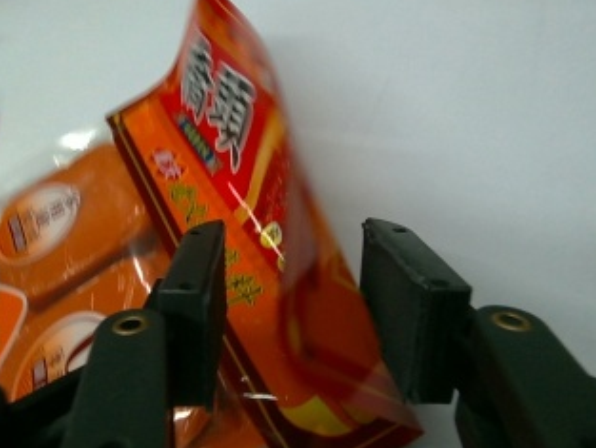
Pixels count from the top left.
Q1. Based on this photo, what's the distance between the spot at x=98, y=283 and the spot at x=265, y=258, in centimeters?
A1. That's roughly 8.6 centimeters.

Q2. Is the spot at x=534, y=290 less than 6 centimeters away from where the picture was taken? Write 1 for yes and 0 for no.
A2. 0

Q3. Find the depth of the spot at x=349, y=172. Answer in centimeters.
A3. I'd estimate 15.4 centimeters.

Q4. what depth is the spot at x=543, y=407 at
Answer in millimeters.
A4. Its depth is about 52 millimeters.

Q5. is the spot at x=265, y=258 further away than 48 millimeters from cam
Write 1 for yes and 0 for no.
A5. 1

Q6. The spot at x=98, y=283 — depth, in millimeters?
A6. 154 millimeters, roughly.

